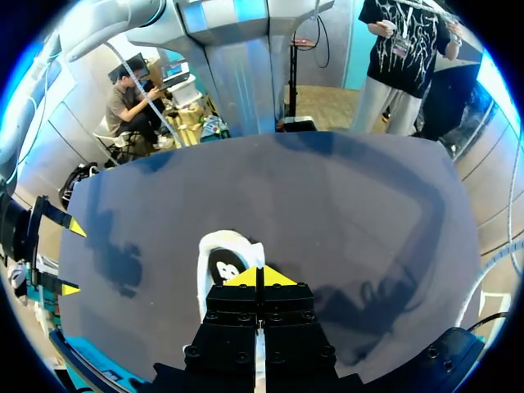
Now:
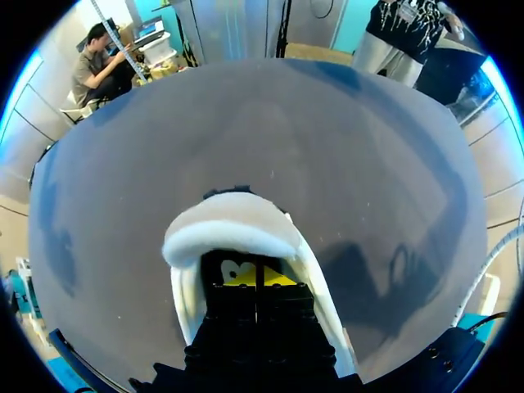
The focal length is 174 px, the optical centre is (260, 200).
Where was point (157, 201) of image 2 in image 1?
[191, 234]
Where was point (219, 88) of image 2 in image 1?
[231, 163]
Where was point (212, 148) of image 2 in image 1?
[224, 207]
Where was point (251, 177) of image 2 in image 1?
[245, 225]
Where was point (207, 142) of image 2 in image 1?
[222, 202]
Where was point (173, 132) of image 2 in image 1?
[201, 193]
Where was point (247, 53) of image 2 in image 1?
[258, 114]
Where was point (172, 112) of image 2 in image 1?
[200, 178]
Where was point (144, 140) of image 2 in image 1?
[182, 195]
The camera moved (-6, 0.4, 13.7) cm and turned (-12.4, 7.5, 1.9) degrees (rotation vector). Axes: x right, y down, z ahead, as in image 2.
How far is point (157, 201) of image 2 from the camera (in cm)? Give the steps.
Match in image 1: (191, 234)
Lens distortion: too large to triangulate
Depth ~ 17.3 cm
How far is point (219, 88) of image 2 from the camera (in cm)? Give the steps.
Match in image 1: (231, 163)
Lens distortion: too large to triangulate
Depth ~ 21.3 cm
